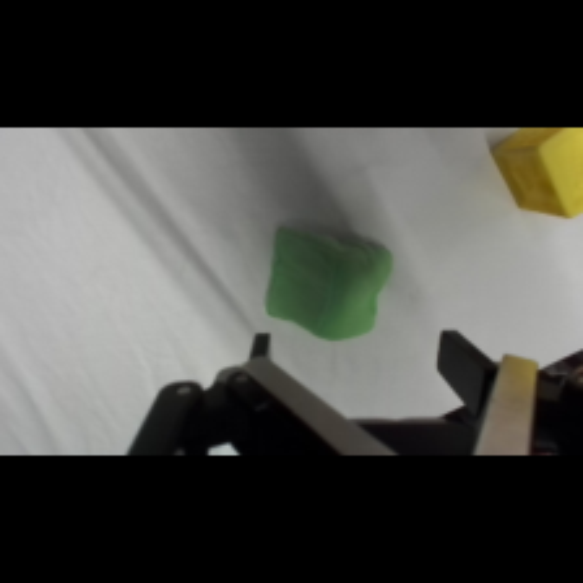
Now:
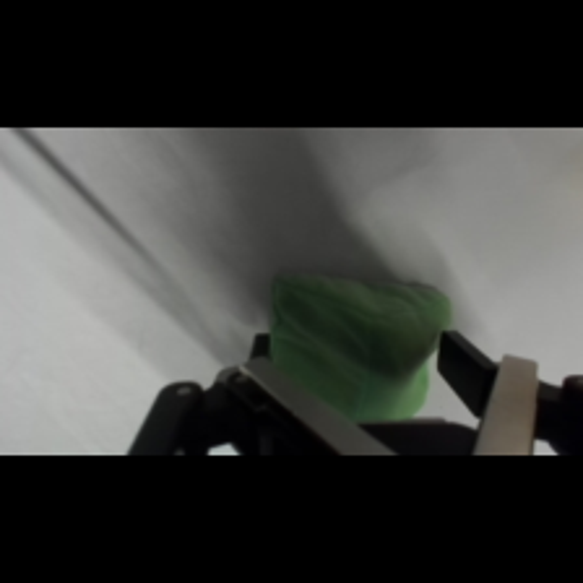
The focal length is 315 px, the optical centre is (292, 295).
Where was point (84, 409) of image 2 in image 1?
[133, 315]
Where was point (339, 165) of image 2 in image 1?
[325, 155]
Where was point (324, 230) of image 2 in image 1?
[312, 198]
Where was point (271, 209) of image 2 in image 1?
[279, 181]
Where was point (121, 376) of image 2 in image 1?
[163, 291]
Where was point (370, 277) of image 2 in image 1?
[341, 233]
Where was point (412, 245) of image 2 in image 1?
[370, 214]
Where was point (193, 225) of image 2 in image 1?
[226, 187]
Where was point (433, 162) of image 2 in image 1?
[385, 159]
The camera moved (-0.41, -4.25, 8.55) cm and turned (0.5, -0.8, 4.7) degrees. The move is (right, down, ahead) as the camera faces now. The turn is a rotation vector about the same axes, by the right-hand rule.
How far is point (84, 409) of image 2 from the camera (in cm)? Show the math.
Same point in image 1: (133, 315)
Lens distortion: small
With the camera's turn undone = (133, 315) rotated by (-0.5, 0.8, -4.7) degrees = (141, 330)
Disparity in y = 330 - 409 = -79 px
Pixels from centre = 330 - 295 = 35 px
Depth = (focal length · move down - pixels from centre · move ahead) / disparity = (315 · (-4.25) - 35 · 8.55) / (-79) = (-1338.75 - 299.25) / (-79) = -1638 / (-79) = 20.7 cm
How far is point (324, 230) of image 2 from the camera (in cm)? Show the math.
Same point in image 1: (312, 198)
Lens distortion: small
With the camera's turn undone = (312, 198) rotated by (-0.5, 0.8, -4.7) degrees = (308, 199)
Disparity in y = 199 - 230 = -31 px
Pixels from centre = 199 - 295 = -96 px
Depth = (focal length · move down - pixels from centre · move ahead) / disparity = (315 · (-4.25) - (-96) · 8.55) / (-31) = (-1338.75 - (-820.8)) / (-31) = -517.95 / (-31) = 16.7 cm
